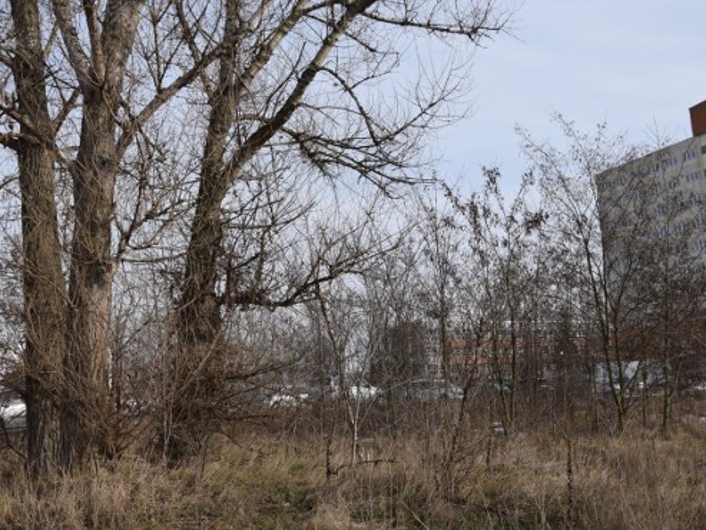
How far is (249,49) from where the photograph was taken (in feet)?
25.3

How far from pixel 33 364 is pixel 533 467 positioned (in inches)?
185

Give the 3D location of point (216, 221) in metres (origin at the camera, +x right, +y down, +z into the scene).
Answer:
(-1.34, -0.43, 7.53)

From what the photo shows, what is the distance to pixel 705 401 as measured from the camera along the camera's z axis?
1855cm

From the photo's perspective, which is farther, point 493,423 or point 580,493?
point 493,423

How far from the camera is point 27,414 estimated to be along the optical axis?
280 inches

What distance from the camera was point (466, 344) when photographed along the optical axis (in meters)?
8.81

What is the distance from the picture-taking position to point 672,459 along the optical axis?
8.42 metres

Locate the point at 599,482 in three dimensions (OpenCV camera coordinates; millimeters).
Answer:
(1979, 1748, 6344)

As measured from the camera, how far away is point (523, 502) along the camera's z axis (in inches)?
244

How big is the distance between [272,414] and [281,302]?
46.8 inches

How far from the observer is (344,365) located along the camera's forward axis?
8225 mm

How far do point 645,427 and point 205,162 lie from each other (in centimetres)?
942

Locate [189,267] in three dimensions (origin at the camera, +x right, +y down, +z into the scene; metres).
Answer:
(-1.57, 0.02, 7.33)

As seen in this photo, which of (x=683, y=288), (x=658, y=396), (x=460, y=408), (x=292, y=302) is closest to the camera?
(x=460, y=408)

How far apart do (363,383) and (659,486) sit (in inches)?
121

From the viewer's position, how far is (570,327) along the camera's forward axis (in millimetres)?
15929

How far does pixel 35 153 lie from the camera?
24.3 feet

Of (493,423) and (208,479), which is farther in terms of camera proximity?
(493,423)

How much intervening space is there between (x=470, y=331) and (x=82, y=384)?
4716 mm

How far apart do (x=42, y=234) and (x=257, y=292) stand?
2.16 metres

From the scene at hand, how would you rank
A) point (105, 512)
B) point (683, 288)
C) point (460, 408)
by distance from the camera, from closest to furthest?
point (105, 512), point (460, 408), point (683, 288)
